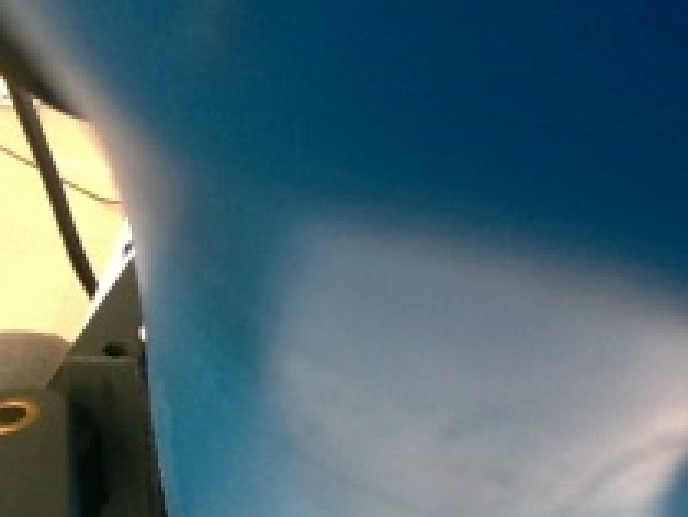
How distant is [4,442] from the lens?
2.76 inches

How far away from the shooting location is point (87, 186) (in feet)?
4.810

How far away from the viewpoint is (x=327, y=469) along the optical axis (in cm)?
6.7

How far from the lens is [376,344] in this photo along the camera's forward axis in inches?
2.20

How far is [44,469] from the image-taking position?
0.067m

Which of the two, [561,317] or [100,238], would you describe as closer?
[561,317]

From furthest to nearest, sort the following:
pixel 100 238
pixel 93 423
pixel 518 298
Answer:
pixel 100 238 → pixel 93 423 → pixel 518 298

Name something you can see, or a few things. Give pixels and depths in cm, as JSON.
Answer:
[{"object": "bulb", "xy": [469, 413], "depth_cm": 6.0}]

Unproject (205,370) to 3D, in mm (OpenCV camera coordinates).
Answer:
(-13, 10, 65)

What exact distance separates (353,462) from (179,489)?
1.04 inches

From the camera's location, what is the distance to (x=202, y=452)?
0.242ft

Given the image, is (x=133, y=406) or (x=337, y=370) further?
(x=133, y=406)

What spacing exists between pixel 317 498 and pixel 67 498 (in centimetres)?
2.3

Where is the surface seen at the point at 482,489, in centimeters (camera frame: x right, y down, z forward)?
(1.2, 2.1, 6.6)

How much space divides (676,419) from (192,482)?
0.049 meters

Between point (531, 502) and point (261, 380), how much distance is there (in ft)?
0.090

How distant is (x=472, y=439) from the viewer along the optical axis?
6.2 centimetres

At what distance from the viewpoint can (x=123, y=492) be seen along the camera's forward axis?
0.086 meters
